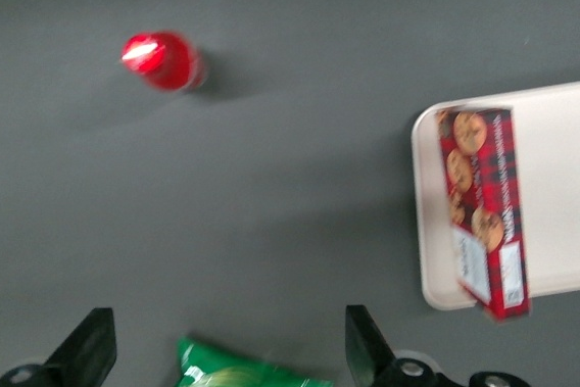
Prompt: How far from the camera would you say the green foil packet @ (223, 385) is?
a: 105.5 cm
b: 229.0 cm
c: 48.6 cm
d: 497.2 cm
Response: c

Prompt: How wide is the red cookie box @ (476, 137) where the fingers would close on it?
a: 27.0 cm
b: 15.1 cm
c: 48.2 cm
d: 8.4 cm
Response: d

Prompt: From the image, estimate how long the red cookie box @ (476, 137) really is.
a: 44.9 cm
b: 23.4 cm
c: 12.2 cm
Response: b

